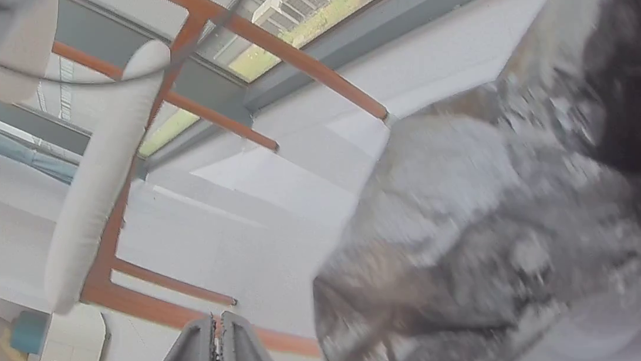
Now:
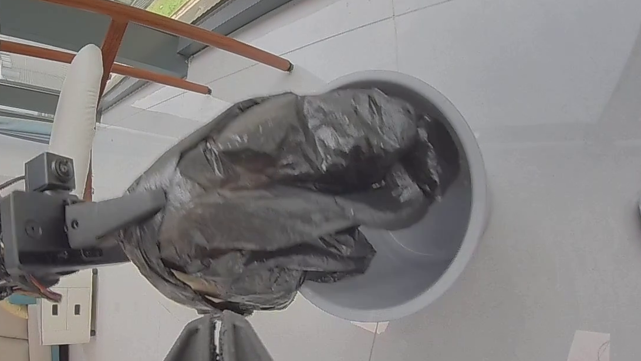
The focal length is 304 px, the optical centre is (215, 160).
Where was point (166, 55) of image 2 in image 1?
[231, 107]
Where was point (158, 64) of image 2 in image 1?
[223, 113]
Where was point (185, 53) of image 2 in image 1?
[251, 106]
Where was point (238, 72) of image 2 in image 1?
[315, 124]
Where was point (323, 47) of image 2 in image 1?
[428, 89]
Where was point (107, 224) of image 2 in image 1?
moved
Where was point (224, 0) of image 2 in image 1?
[304, 46]
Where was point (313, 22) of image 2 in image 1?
[413, 63]
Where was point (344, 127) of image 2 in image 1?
moved
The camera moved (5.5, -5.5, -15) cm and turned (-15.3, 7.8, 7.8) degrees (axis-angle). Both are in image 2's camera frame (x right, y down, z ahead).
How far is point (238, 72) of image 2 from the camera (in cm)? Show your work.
Same point in image 1: (315, 124)
Lens distortion: small
Without the rotation = (315, 124) rotated by (15.3, -7.8, -7.8) degrees = (265, 28)
Shift in y = 28 - 72 = -44 px
Pixels from centre = 28 - 160 = -132 px
Depth = (focal length * move down - pixels from centre * move ahead) / shift = (304 * (-5.5) - (-132) * (-15)) / (-44) = (-1672 - 1980) / (-44) = -3652 / (-44) = 83.0 cm
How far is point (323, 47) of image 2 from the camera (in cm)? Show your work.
Same point in image 1: (428, 89)
Lens distortion: too large to triangulate
Estimated depth ≈ 59.5 cm
